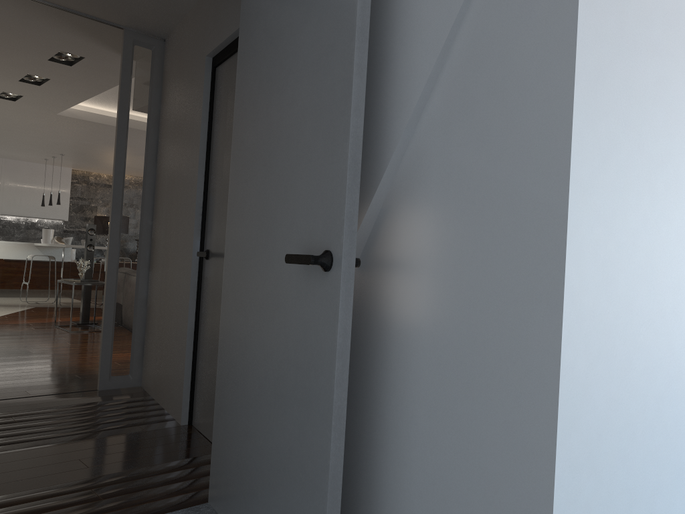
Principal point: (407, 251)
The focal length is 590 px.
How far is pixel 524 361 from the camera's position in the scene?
4.07 feet

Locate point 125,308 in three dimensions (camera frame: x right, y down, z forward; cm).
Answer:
(-198, 40, 413)

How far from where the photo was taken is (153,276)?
161 inches

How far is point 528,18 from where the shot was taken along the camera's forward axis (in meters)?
1.30

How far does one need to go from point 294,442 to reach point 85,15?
352 cm

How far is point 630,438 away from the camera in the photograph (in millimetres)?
1310

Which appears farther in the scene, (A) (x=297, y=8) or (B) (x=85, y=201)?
(B) (x=85, y=201)

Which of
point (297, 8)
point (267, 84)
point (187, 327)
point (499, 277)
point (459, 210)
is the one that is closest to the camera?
point (499, 277)

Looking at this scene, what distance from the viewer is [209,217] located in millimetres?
3295

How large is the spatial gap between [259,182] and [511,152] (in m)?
1.05

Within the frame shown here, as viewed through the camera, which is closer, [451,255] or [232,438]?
[451,255]

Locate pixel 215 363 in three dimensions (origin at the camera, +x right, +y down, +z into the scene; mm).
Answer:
(-998, 581, 3055)

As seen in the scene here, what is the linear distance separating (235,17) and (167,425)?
222 centimetres

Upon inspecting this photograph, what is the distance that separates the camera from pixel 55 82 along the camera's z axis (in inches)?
218

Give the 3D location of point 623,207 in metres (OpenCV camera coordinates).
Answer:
(0.47, -0.10, 1.28)

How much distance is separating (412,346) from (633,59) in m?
0.88

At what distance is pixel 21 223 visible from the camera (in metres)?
11.2

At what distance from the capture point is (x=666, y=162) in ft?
4.54

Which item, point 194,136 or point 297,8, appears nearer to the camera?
point 297,8

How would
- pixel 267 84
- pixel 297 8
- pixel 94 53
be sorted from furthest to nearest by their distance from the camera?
pixel 94 53
pixel 267 84
pixel 297 8

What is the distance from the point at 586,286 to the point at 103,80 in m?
5.48

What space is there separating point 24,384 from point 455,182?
393 cm

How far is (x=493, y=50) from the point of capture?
1.38 metres
